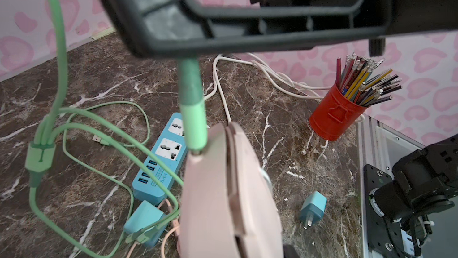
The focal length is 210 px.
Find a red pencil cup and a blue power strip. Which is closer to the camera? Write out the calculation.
Red pencil cup: pixel (336, 113), depth ≈ 48.5 cm
Blue power strip: pixel (169, 148), depth ≈ 35.3 cm
Compare the depths: 35.3 < 48.5
Closer: blue power strip
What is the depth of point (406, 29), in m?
0.068
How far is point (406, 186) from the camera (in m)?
0.364
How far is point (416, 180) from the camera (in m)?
0.351
